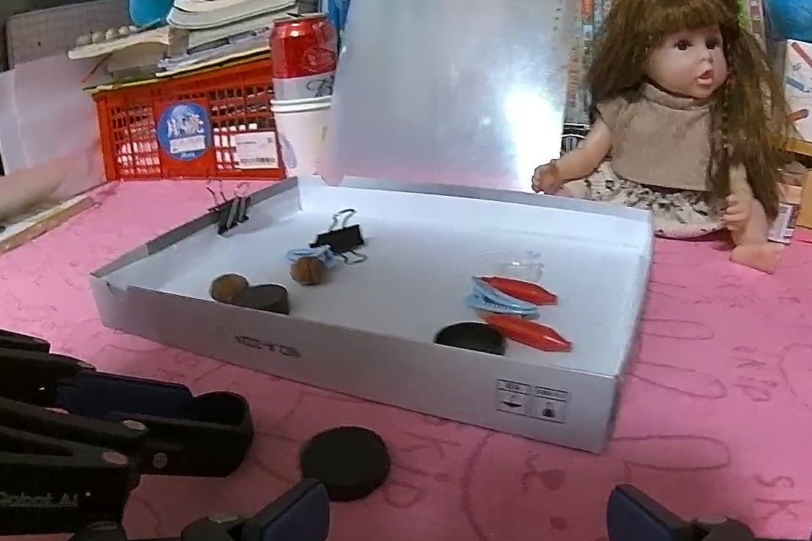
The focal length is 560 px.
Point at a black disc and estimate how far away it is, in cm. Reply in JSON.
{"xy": [349, 460], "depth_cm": 19.6}
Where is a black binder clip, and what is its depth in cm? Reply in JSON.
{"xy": [344, 237], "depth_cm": 37.2}
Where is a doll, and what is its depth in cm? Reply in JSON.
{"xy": [685, 140], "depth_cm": 40.3}
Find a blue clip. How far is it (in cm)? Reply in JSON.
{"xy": [485, 298], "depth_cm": 29.4}
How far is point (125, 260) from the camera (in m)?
0.301
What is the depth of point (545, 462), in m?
0.206
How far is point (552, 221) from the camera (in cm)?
39.8
